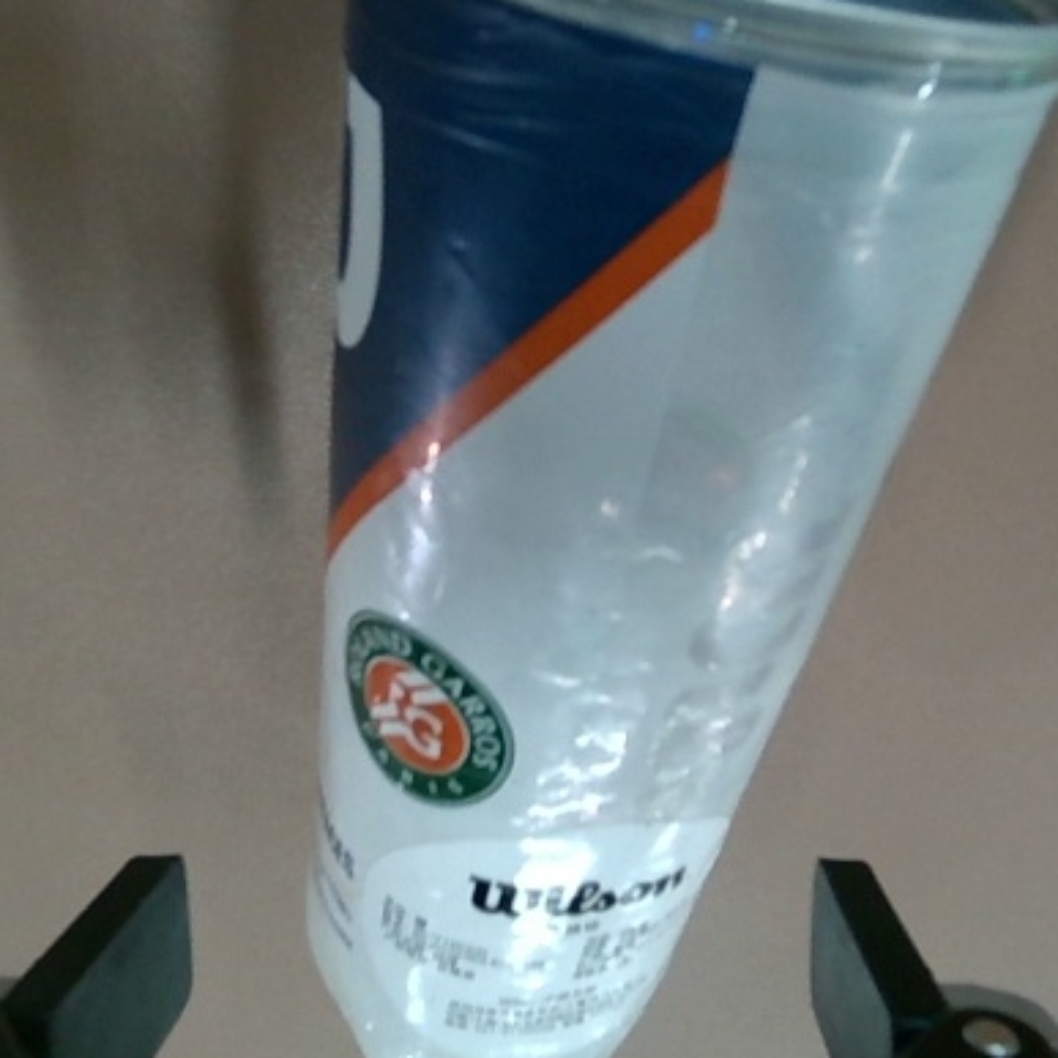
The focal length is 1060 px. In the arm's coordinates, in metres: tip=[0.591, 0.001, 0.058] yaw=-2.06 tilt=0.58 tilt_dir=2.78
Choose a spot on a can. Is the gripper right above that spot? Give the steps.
Can: pixel (695, 118)
Where the gripper would land: (499, 920)
Error right in the image ~ 0.022 m
Error up in the image ~ 0.123 m
Image right, in the arm's axes = (cos(yaw), sin(yaw)) = (cos(-2.06), sin(-2.06)) = (-0.470, -0.883)
Image up, in the arm's axes = (-sin(yaw), cos(yaw)) = (0.883, -0.470)
Move = error right * image right + error up * image up = 0.022 * (-0.470, -0.883) + 0.123 * (0.883, -0.470) = (0.098, -0.077) m
New position = tip + move = (0.591, 0.001) + (0.098, -0.077) = (0.689, -0.076) m
Distance to move = sqrt(0.098**2 + (-0.077)**2) = 0.125 m
Lined up (within 0.02 m)? 0.125 >= 0.02, so no
